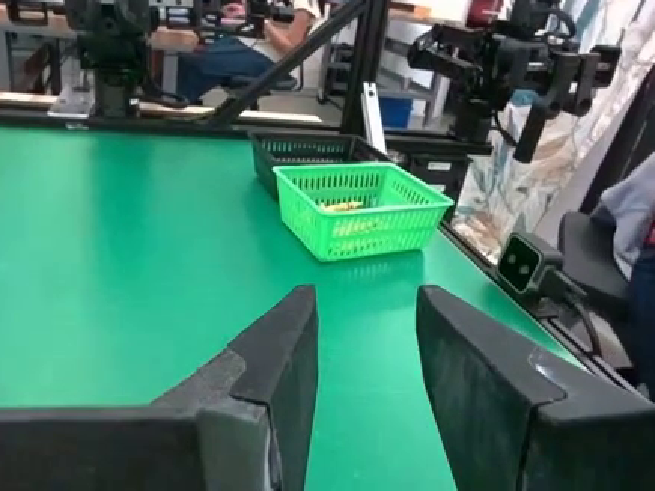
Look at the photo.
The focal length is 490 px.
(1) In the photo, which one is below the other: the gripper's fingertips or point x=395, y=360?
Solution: point x=395, y=360
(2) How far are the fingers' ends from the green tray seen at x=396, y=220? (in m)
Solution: 0.364
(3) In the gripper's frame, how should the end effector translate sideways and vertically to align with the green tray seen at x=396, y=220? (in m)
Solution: right 0.060, then down 0.100
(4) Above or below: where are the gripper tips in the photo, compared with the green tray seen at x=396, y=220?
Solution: below
